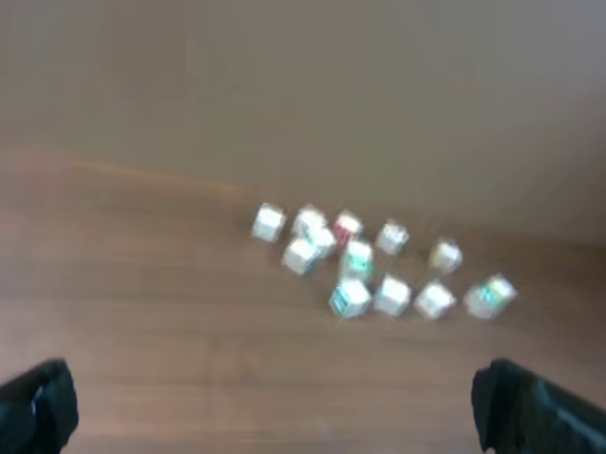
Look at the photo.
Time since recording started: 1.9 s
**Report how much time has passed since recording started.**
1.9 s

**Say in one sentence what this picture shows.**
A blurry view from a gripper shows a group of small, mostly whitish cubes on a brown wood-like surface.

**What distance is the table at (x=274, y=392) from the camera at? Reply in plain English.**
15.9in.

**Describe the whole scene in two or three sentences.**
Several small, shiny, cube-like objects are clustered on a brown surface with a wood-like look, and a few of them have red or teal patches. A plain greyish-brown area lies behind them. Dark gripper fingertips poke in at the lower left and lower right, and the image is blurry.

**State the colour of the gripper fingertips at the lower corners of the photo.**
The gripper fingertips are black.

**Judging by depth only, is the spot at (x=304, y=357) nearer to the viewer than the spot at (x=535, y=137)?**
Yes

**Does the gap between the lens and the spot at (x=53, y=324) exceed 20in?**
No

